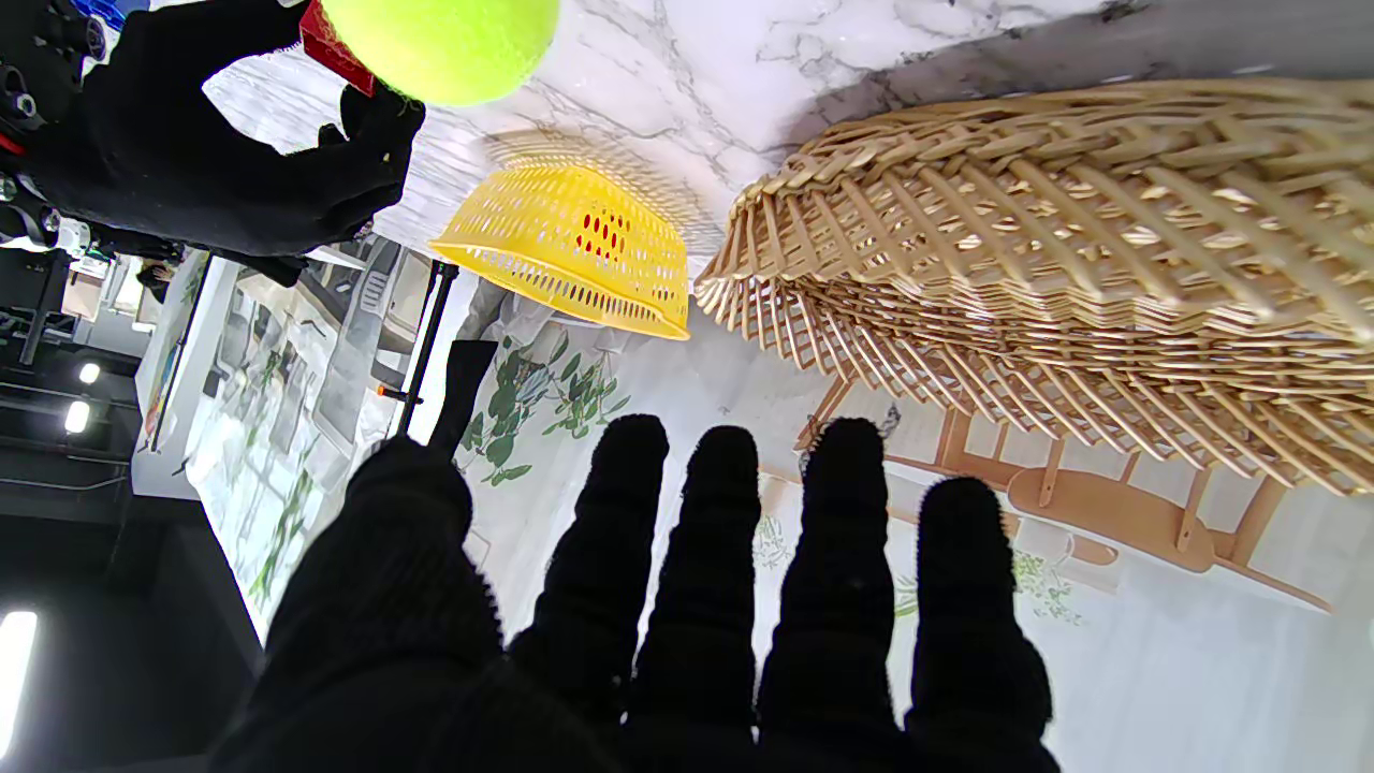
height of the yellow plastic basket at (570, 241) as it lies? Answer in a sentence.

I'd say 3 inches.

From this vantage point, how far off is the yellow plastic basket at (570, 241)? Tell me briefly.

Approximately 13 inches.

